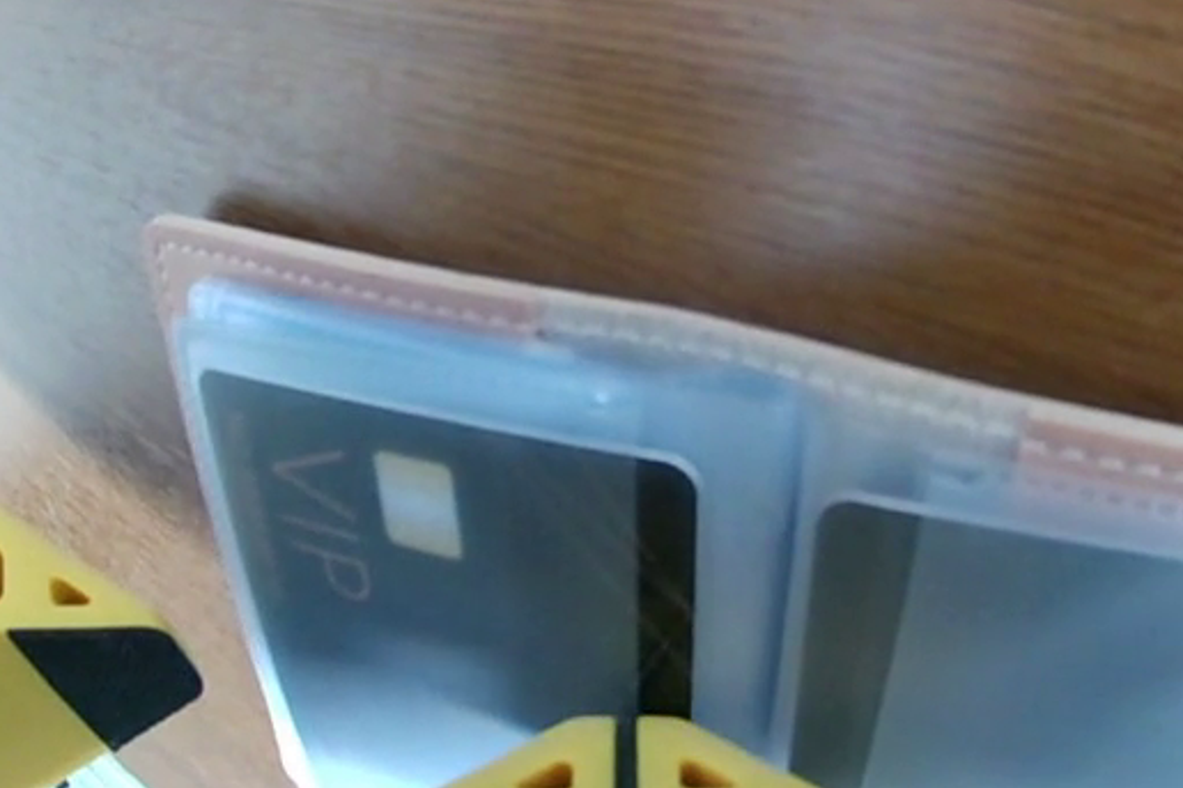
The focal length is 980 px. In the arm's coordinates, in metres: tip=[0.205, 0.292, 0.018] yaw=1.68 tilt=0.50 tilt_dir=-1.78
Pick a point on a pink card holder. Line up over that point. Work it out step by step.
Pink card holder: pixel (1179, 465)
Where the gripper would land: (710, 687)
Offset right in the picture ≈ 0.040 m
Offset up in the picture ≈ 0.041 m
Picture right, in the arm's axes = (cos(yaw), sin(yaw)) = (cos(1.68), sin(1.68)) = (-0.109, 0.994)
Picture up, in the arm's axes = (-sin(yaw), cos(yaw)) = (-0.994, -0.109)
Move = offset right × picture right + offset up × picture up = 0.040 × (-0.109, 0.994) + 0.041 × (-0.994, -0.109) = (-0.045, 0.035) m
Goal = tip + move = (0.205, 0.292) + (-0.045, 0.035) = (0.160, 0.327) m
Distance to move = √((-0.045)² + 0.035²) = 0.057 m
Already lined up (within 0.02 m)? 0.057 ≥ 0.02, so no
